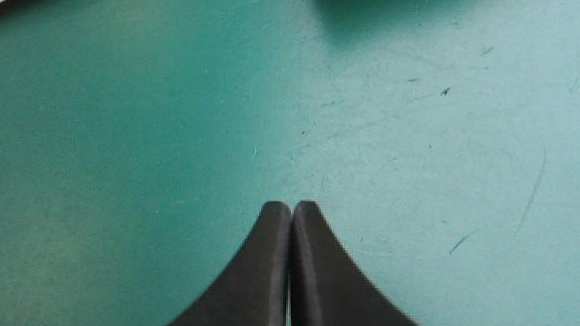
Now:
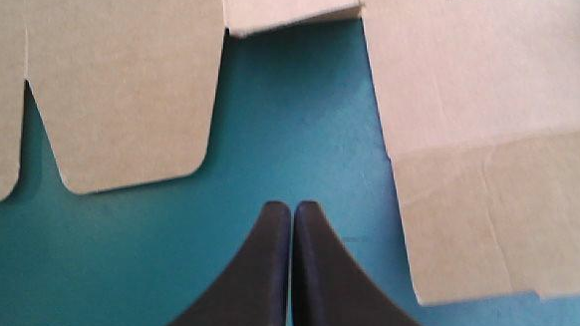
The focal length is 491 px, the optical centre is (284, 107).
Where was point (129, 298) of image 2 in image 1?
[12, 118]
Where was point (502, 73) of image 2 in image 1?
out of view
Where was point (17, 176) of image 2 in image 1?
out of view
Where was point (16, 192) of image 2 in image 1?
out of view
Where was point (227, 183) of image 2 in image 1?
out of view
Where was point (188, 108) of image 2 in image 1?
out of view
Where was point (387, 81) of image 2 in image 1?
out of view
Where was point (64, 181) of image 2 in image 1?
out of view
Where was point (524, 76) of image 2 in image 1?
out of view
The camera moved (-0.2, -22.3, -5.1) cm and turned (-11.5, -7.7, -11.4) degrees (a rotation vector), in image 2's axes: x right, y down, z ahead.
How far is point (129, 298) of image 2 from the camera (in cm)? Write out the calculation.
Same point in image 1: (12, 118)
Lens distortion: small
Corrected for the turn = (12, 118) rotated by (11.5, 7.7, 11.4) degrees = (99, -25)
Disparity in y = -25 − 298 = -323 px
Pixels from centre = -25 − 107 = -132 px
Depth = (focal length × move down − pixels from centre × move ahead) ÷ disparity = (491 × (-22.3) − (-132) × (-5.1)) ÷ (-323) = (-10949.3 − 673.2) ÷ (-323) = -11622.5 ÷ (-323) = 36.0 cm
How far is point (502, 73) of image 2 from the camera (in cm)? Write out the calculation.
Same point in image 1: out of view, so can't triangulate
Depth by eye ≈ 34.2 cm
